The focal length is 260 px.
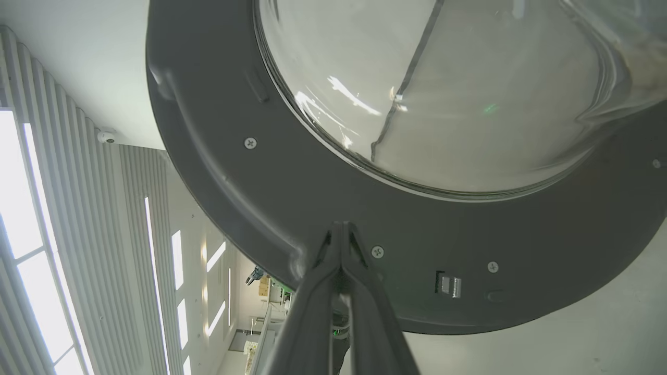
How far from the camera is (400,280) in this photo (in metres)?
0.14

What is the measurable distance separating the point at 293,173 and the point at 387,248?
0.07 meters

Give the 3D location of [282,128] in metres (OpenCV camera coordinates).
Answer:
(-0.029, -0.033, 0.152)

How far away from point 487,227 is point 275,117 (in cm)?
14.2

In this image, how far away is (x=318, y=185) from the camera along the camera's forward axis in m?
0.15

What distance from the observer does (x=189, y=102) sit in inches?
5.90

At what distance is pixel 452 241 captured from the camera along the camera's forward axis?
0.488 ft

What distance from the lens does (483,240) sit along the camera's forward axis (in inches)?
5.88

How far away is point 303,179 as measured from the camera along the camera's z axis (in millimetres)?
150

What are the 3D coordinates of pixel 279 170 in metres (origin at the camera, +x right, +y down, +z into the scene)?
(-0.030, -0.008, 0.148)

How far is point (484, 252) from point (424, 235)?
3.8 centimetres

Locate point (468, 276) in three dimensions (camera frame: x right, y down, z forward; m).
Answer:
(0.080, 0.054, 0.149)

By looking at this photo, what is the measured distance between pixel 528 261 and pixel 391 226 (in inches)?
3.39

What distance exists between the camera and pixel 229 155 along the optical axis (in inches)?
5.77

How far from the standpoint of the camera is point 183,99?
0.15m

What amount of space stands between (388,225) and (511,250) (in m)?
0.07

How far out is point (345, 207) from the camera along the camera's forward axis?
5.93 inches
